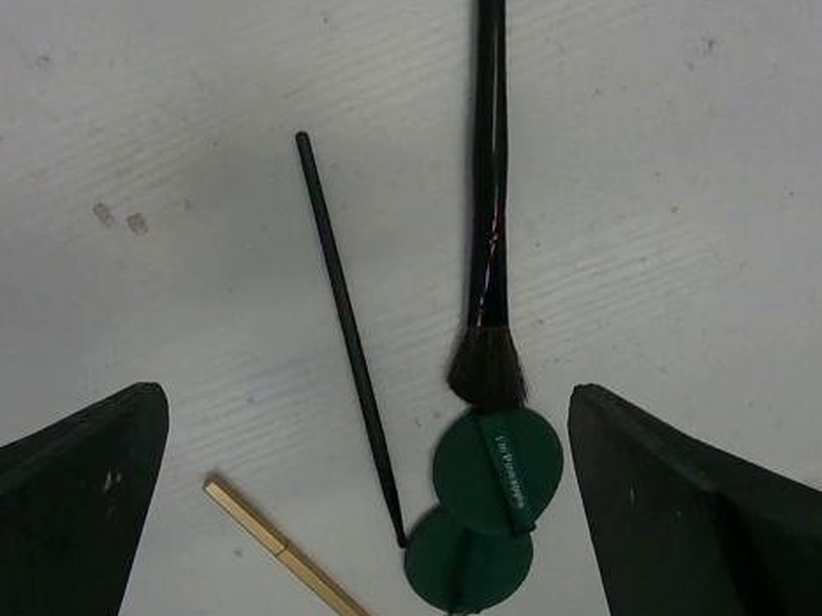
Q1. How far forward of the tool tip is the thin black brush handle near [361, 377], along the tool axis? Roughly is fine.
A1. About 61 millimeters, forward only.

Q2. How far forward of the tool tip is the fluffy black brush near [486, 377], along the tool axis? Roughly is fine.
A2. About 61 millimeters, forward only.

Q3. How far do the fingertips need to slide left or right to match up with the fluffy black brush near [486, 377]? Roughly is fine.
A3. 40 millimeters to the right, more or less.

